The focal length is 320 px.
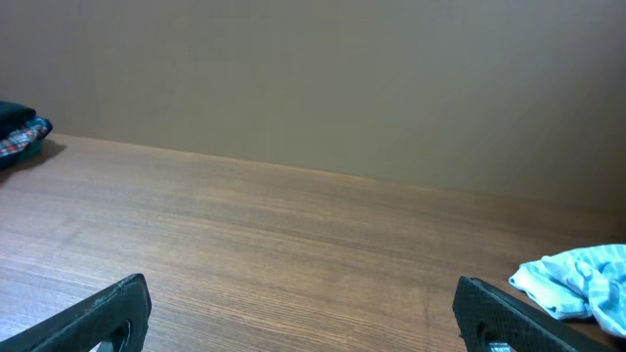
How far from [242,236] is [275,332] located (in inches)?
6.31

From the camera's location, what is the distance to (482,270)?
396 mm

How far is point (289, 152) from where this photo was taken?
639 millimetres

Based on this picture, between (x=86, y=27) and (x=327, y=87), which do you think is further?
(x=86, y=27)

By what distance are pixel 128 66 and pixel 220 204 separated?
371 mm

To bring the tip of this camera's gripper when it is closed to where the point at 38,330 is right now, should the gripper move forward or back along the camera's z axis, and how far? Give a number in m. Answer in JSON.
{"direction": "back", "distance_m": 0.035}

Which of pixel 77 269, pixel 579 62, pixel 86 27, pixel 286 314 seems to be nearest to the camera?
pixel 286 314

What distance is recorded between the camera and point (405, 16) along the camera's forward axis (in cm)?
49.2

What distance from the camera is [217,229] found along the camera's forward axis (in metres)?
0.44

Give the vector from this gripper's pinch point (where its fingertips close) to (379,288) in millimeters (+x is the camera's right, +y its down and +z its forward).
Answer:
(78, 94, 263)

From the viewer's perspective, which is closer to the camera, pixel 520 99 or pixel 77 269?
pixel 77 269

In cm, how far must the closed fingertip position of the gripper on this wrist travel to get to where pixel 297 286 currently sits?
27.4

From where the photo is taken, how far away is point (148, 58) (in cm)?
61.4

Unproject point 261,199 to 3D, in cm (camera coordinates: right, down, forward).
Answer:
(-7.9, 4.1, 52.3)

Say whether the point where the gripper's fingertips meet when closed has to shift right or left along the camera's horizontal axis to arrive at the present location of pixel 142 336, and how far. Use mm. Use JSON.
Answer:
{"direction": "left", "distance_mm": 48}

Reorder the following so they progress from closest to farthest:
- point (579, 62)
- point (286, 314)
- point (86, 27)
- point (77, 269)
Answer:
point (286, 314)
point (77, 269)
point (579, 62)
point (86, 27)

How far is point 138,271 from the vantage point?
359mm

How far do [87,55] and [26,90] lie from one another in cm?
20.7

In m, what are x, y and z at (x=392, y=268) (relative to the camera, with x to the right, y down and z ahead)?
(0.102, 0.115, 0.390)

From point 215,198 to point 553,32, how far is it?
571 millimetres

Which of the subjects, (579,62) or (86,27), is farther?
(86,27)

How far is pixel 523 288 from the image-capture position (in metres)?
0.36

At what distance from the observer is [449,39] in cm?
49.4

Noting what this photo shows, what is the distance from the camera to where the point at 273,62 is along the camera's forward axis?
1.861ft

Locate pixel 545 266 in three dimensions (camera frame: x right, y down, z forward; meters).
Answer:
(0.284, 0.110, 0.378)

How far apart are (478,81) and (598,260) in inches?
11.69

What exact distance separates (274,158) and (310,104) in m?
0.14
